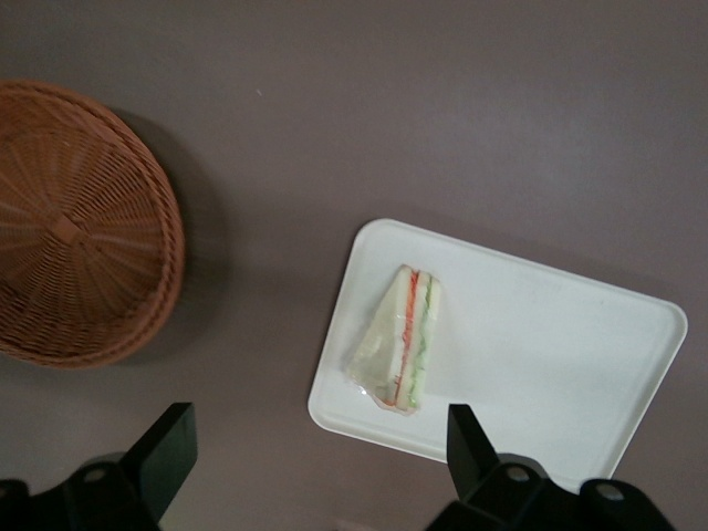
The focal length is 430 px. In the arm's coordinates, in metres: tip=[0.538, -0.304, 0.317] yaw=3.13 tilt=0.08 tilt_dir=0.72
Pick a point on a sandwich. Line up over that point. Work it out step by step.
Sandwich: at (398, 337)
Spot straight below the gripper: (361, 256)
Error right in the image: about 0.042 m
Error up in the image: about -0.089 m
Image right, in the arm's axes = (cos(yaw), sin(yaw)) = (cos(3.13), sin(3.13)) = (-1.000, 0.012)
Image up, in the arm's axes = (-sin(yaw), cos(yaw)) = (-0.012, -1.000)
Move = error right * image right + error up * image up = 0.042 * (-1.000, 0.012) + (-0.089) * (-0.012, -1.000) = (-0.041, 0.090) m
Target = tip + move = (0.538, -0.304) + (-0.041, 0.090) = (0.497, -0.214) m
Length of the move = sqrt((-0.041)^2 + 0.090^2) = 0.099 m
Lined up before moving (within 0.02 m)? 0.099 >= 0.02, so no
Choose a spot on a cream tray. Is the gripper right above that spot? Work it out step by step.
Cream tray: at (553, 354)
Spot straight below the gripper: (361, 256)
Error right in the image: about 0.218 m
Error up in the image: about -0.113 m
Image right, in the arm's axes = (cos(yaw), sin(yaw)) = (cos(3.13), sin(3.13)) = (-1.000, 0.012)
Image up, in the arm's axes = (-sin(yaw), cos(yaw)) = (-0.012, -1.000)
Move = error right * image right + error up * image up = 0.218 * (-1.000, 0.012) + (-0.113) * (-0.012, -1.000) = (-0.217, 0.116) m
Target = tip + move = (0.538, -0.304) + (-0.217, 0.116) = (0.321, -0.188) m
Length of the move = sqrt((-0.217)^2 + 0.116^2) = 0.246 m
Lined up (within 0.02 m)? 0.246 >= 0.02, so no
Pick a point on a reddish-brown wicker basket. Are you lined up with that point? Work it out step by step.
Reddish-brown wicker basket: at (77, 221)
Spot straight below the gripper: (361, 256)
Error right in the image: about -0.306 m
Error up in the image: about 0.040 m
Image right, in the arm's axes = (cos(yaw), sin(yaw)) = (cos(3.13), sin(3.13)) = (-1.000, 0.012)
Image up, in the arm's axes = (-sin(yaw), cos(yaw)) = (-0.012, -1.000)
Move = error right * image right + error up * image up = -0.306 * (-1.000, 0.012) + 0.040 * (-0.012, -1.000) = (0.306, -0.044) m
Target = tip + move = (0.538, -0.304) + (0.306, -0.044) = (0.844, -0.348) m
Length of the move = sqrt(0.306^2 + (-0.044)^2) = 0.309 m
Lined up (within 0.02 m)? 0.309 >= 0.02, so no
